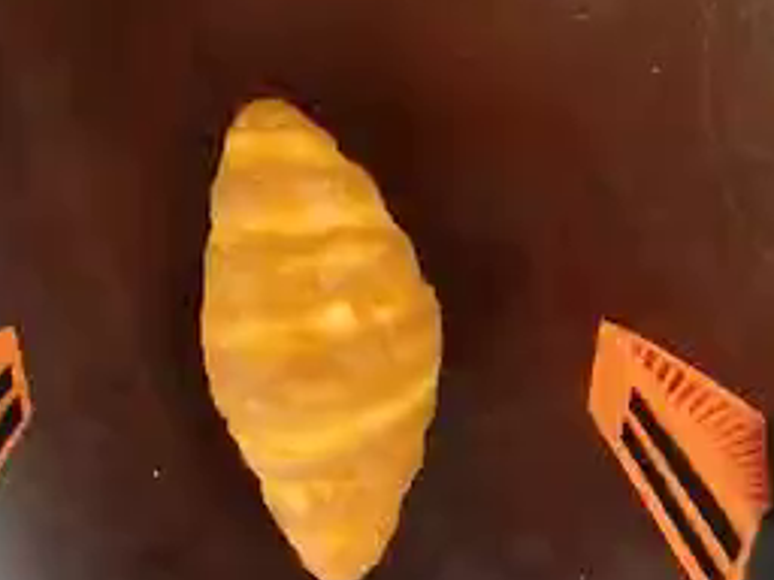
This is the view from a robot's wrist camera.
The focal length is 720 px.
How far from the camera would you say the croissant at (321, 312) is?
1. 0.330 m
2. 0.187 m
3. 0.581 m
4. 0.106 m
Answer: 2
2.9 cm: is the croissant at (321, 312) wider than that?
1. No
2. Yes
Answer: 2
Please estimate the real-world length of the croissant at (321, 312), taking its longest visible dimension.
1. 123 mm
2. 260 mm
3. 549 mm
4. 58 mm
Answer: 1
